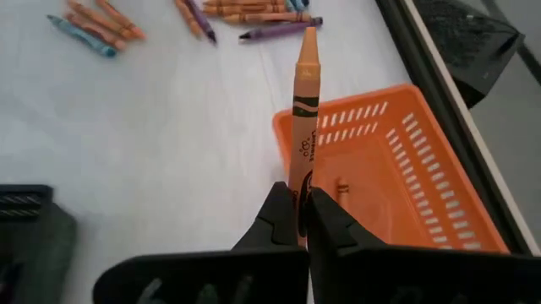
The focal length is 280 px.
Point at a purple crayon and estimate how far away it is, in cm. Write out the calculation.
Pixel: (281, 29)
Opposite edges: (239, 38), (322, 21)
Apparent size = √((322 - 239)² + (38 - 21)²) = 85 px
Actual size ≈ 9.2 cm
Depth = focal length × actual size / apparent size = 280 × 9.2 / 85 = 30.3 cm
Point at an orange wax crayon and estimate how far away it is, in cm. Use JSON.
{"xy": [124, 21], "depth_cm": 28.2}
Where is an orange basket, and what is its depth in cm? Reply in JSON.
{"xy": [384, 150], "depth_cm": 24.2}
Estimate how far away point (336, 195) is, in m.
0.226
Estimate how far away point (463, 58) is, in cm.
62.1
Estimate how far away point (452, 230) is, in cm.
19.2
